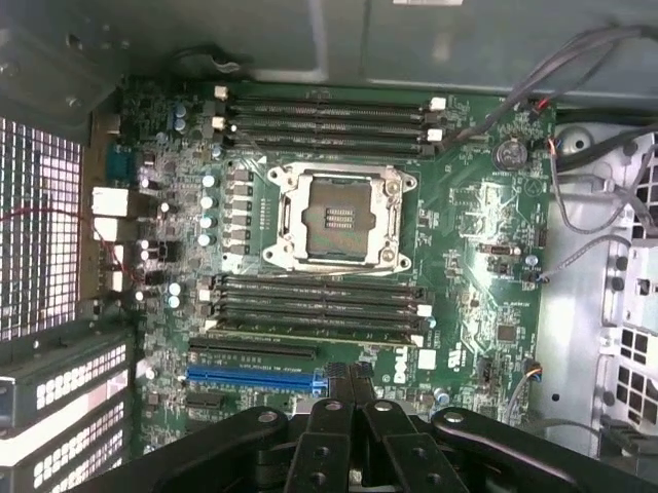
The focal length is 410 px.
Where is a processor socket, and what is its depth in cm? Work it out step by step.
Position in the image: (339, 210)
Edges: (278, 215), (399, 222)
Size in the image = √((399 - 278)² + (222 - 215)²) = 121 px
Physical size ≈ 8.3 cm
Distance from the camera = focal length × physical size / size in the image = 410 × 8.3 / 121 = 28.1 cm
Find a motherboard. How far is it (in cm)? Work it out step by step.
Position in the image: (314, 236)
Edges: (133, 264), (538, 276)
Size in the image = √((538 - 133)² + (276 - 264)²) = 405 px
Physical size ≈ 28.2 cm
Distance from the camera = focal length × physical size / size in the image = 410 × 28.2 / 405 = 28.5 cm
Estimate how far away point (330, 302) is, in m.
0.282
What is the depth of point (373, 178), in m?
0.278
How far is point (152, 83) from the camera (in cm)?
28.6
